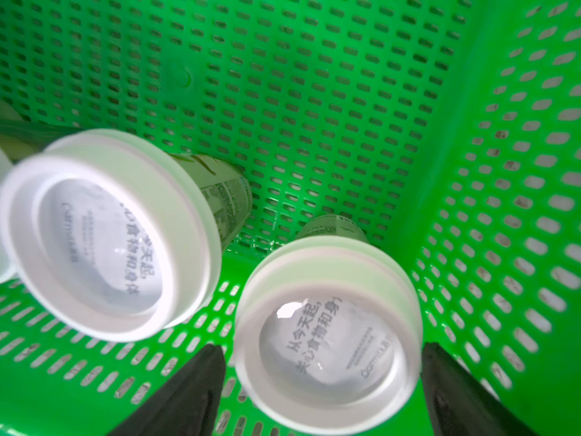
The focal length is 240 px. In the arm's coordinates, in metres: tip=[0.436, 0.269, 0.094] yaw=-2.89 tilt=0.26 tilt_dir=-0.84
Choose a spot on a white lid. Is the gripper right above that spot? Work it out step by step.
White lid: at (319, 400)
Spot straight below the gripper: (324, 355)
Offset right in the image ≈ -0.001 m
Offset up in the image ≈ -0.015 m
Image right, in the arm's axes = (cos(yaw), sin(yaw)) = (cos(-2.89), sin(-2.89)) = (-0.969, -0.249)
Image up, in the arm's axes = (-sin(yaw), cos(yaw)) = (0.249, -0.969)
Move = offset right × image right + offset up × image up = -0.001 × (-0.969, -0.249) + (-0.015) × (0.249, -0.969) = (-0.003, 0.015) m
New position = tip + move = (0.436, 0.269) + (-0.003, 0.015) = (0.433, 0.284) m
Length of the move = √((-0.003)² + 0.015²) = 0.015 m
Lined up (within 0.02 m)? 0.015 < 0.02, so yes
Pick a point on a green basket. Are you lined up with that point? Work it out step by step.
Green basket: at (476, 124)
Spot straight below the gripper: (324, 355)
Offset right in the image ≈ 0.067 m
Offset up in the image ≈ 0.084 m
Image right, in the arm's axes = (cos(yaw), sin(yaw)) = (cos(-2.89), sin(-2.89)) = (-0.969, -0.249)
Image up, in the arm's axes = (-sin(yaw), cos(yaw)) = (0.249, -0.969)
Move = offset right × image right + offset up × image up = 0.067 × (-0.969, -0.249) + 0.084 × (0.249, -0.969) = (-0.044, -0.098) m
New position = tip + move = (0.436, 0.269) + (-0.044, -0.098) = (0.392, 0.171) m
Length of the move = √((-0.044)² + (-0.098)²) = 0.107 m
Lined up (within 0.02 m)? 0.107 ≥ 0.02, so no
